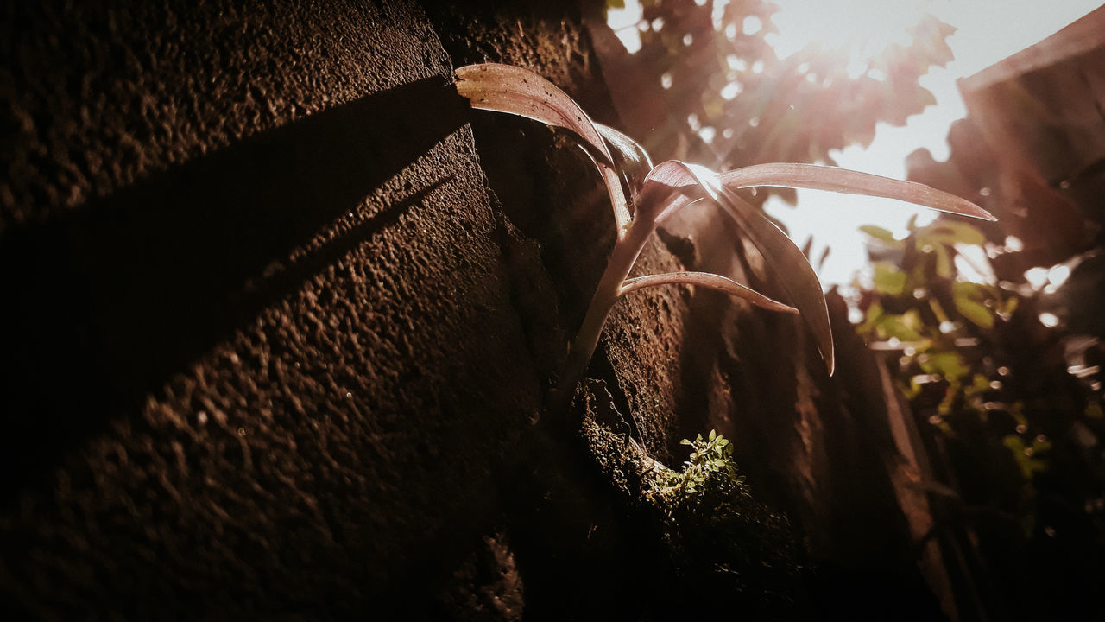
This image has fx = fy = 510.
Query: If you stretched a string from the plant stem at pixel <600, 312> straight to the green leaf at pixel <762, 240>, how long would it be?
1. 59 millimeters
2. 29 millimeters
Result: 1
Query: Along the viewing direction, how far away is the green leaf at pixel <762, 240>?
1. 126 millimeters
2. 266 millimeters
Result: 1
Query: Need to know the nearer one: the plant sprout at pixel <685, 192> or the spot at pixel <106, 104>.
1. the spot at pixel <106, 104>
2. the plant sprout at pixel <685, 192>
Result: 1
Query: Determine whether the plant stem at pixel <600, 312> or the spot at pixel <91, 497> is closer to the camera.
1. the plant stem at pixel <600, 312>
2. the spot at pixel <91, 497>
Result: 2
